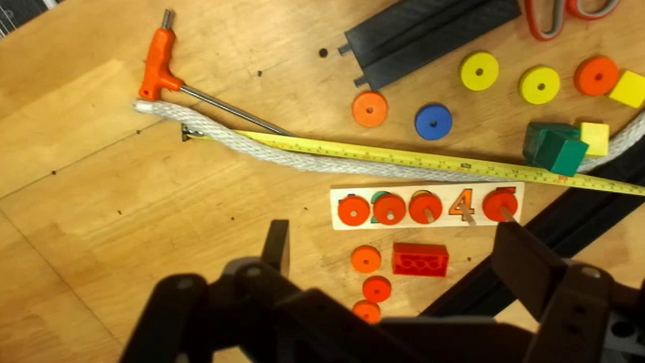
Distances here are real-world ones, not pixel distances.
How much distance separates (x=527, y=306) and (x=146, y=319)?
0.124m

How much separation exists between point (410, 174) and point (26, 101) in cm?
44.2

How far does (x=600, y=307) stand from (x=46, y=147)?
0.545m

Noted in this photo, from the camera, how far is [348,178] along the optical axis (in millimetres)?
448

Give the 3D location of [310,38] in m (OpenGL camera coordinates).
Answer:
(-0.012, 0.145, -0.388)

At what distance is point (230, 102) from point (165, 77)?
69 mm

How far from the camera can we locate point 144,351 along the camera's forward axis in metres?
0.081

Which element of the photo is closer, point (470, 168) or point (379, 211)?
point (470, 168)

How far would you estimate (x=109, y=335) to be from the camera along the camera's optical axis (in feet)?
1.897

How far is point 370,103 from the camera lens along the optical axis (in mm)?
401

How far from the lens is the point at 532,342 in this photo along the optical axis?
0.254 feet

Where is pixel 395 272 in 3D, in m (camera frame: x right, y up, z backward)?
(0.089, -0.111, -0.467)

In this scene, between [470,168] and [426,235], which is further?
[426,235]

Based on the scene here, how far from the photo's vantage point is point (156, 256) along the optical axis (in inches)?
20.21

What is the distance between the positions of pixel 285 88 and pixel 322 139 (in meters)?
0.069

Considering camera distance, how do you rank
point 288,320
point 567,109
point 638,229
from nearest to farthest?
point 288,320 → point 567,109 → point 638,229

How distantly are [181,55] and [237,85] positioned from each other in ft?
0.214

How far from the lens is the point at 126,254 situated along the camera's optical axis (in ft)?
1.690

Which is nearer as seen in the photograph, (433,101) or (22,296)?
(433,101)

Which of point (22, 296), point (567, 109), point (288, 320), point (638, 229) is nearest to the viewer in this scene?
point (288, 320)

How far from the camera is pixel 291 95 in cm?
41.4

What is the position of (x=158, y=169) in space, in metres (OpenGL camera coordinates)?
(-0.197, 0.014, -0.460)

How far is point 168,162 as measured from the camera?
455 millimetres
